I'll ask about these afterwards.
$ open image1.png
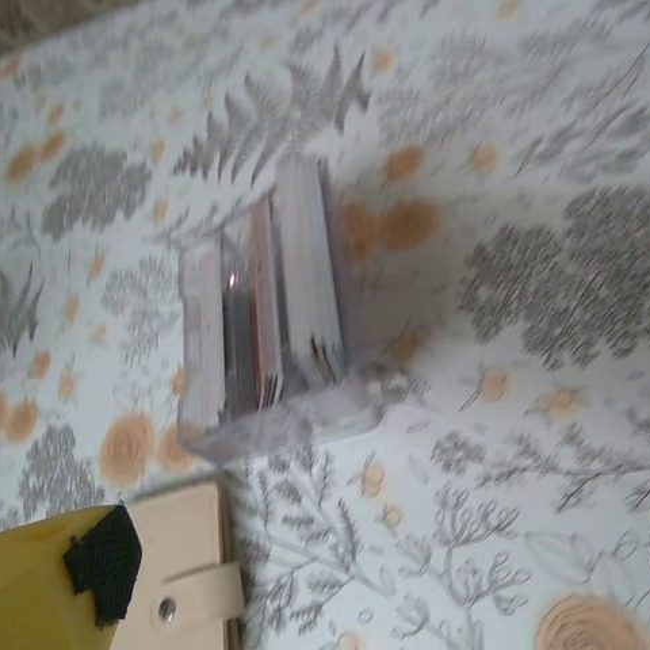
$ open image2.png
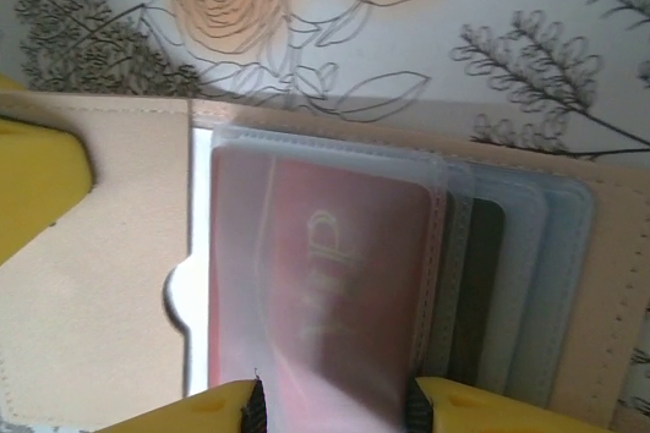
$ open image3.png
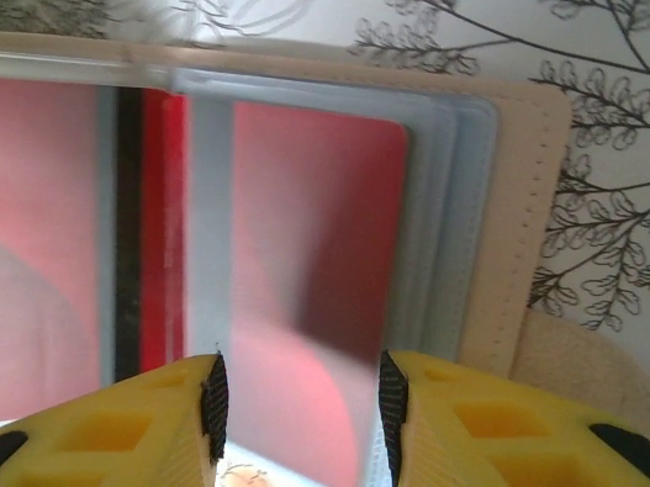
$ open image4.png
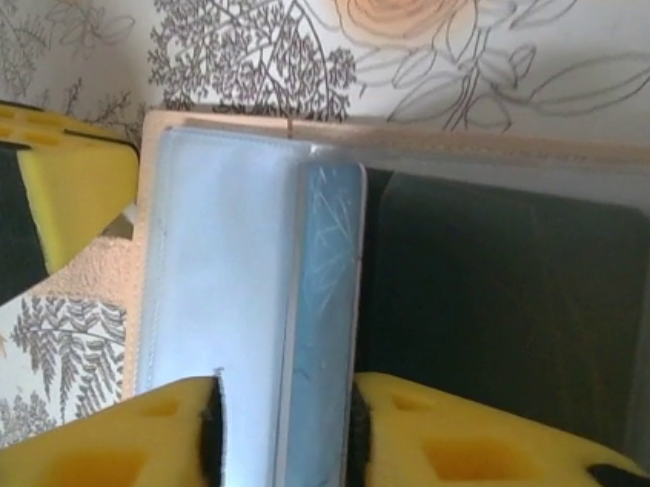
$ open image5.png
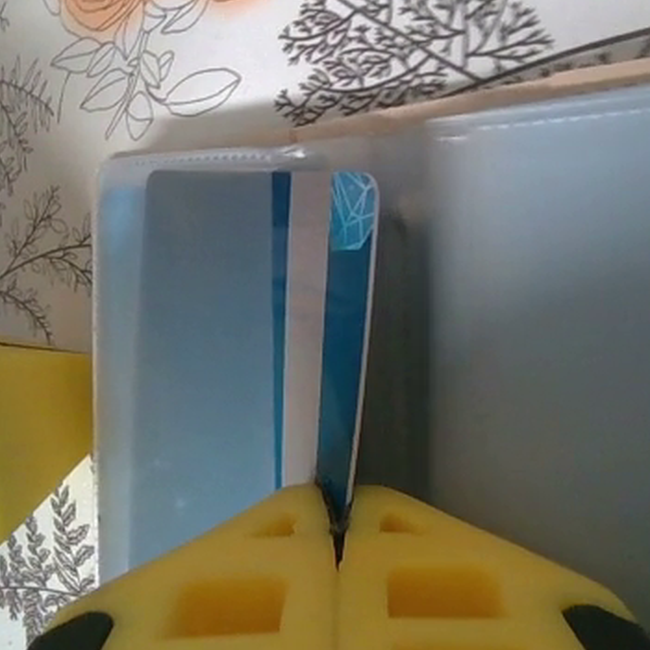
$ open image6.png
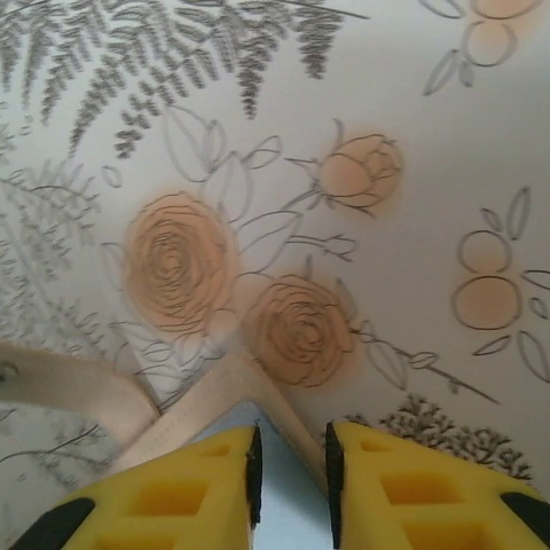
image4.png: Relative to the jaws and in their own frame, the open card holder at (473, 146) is 3.6 cm to the right, 2.8 cm up and 3.5 cm forward.
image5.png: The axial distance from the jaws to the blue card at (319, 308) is 1.4 cm.
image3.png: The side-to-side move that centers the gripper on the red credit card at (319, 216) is 0.3 cm to the right.
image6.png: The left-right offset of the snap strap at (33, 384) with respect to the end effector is 8.0 cm to the left.
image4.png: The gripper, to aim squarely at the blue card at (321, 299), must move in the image up.
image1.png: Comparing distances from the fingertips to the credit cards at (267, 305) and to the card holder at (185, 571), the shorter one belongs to the credit cards.
